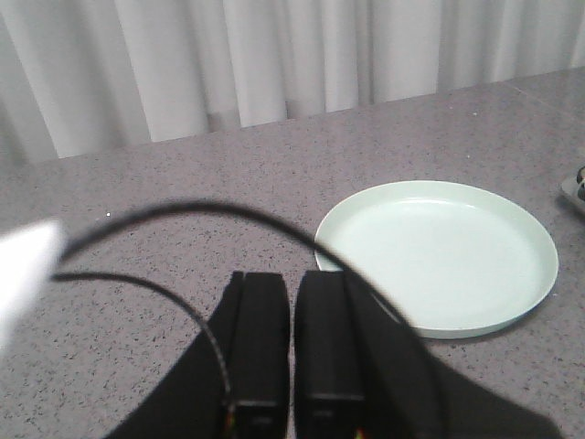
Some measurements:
1. Which is nearest the camera out of point (23, 149) and point (287, 265)?
1) point (23, 149)
2) point (287, 265)
2
2. What distance separates point (43, 205) from the camera?
1) 52.8cm
2) 113.9cm
1
3. Could you estimate how far point (420, 188) is from the camera?
1) 26.0cm
2) 43.7cm
3) 123.0cm
4) 73.3cm
2
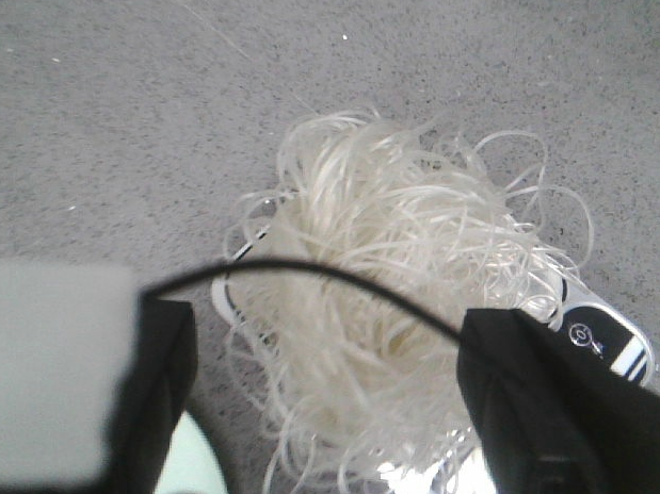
4. Which is nearest the camera out of point (189, 28) and point (563, 448)?
1) point (563, 448)
2) point (189, 28)
1
5. What distance separates point (200, 85) from the camera?
1) 56.6cm
2) 35.8cm
2
6. Could you estimate how far point (235, 110) is from the camera?
1) 17.8cm
2) 135.7cm
3) 35.1cm
4) 69.0cm
3
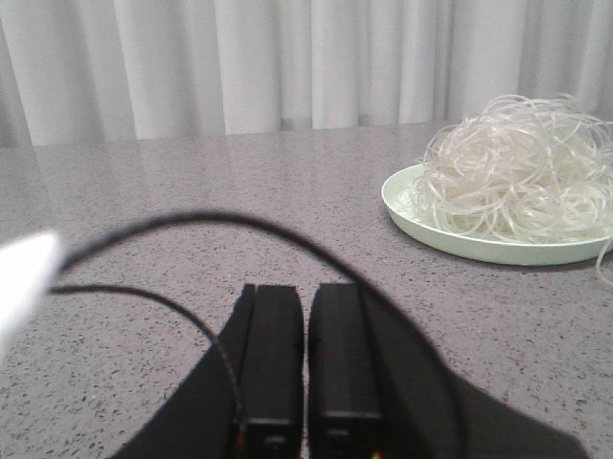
7. Which is nearest the camera out of point (456, 395) and point (127, 220)?
1) point (456, 395)
2) point (127, 220)
1
8. What distance separates point (515, 326) from the camera?
1) 24.8cm
2) 44.0cm
3) 7.9cm
4) 14.0cm
1
9. Could you estimate how far point (522, 177) is from the camera?
1) 54.8cm
2) 31.5cm
2
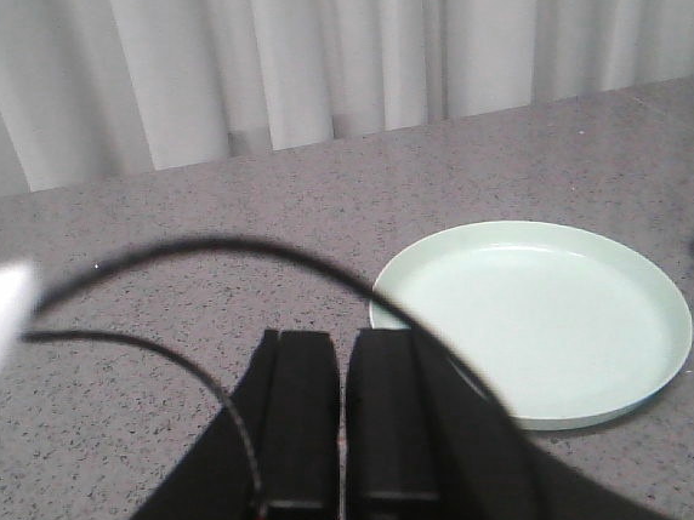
10. Which is nearest the camera out of point (177, 55) and point (589, 273)?
1) point (589, 273)
2) point (177, 55)
1
11. What distance separates point (18, 350) from the camera?
1) 41.2cm
2) 18.8cm
1
12. Could you estimate how far point (478, 433) is from the camera?
1) 8.0cm
2) 4.8cm
1
